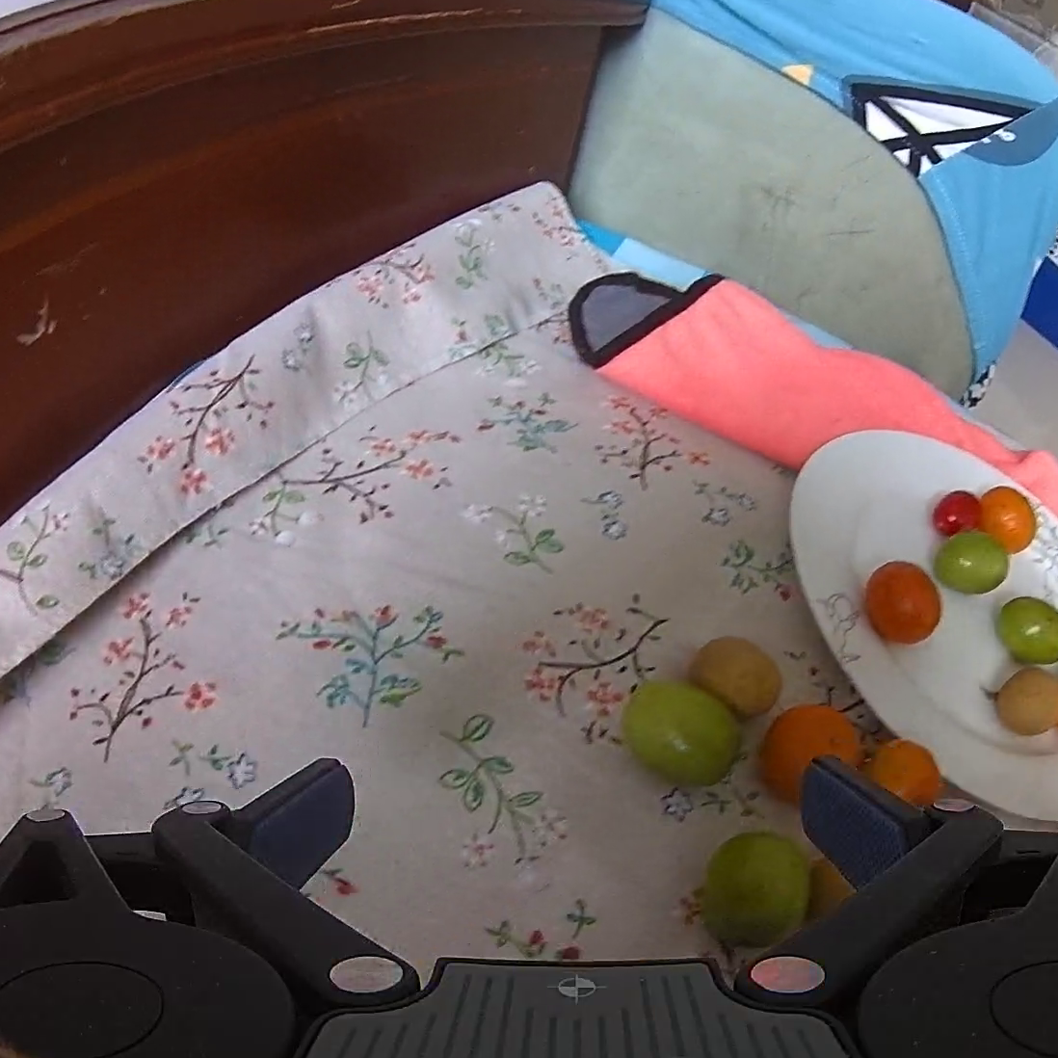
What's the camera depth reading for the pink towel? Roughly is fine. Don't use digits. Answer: Thirty-two centimetres
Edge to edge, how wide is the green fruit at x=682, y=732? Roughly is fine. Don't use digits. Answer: Four centimetres
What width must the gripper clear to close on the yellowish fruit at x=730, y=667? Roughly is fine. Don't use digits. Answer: Three centimetres
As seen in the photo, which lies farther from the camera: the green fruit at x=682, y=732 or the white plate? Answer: The white plate
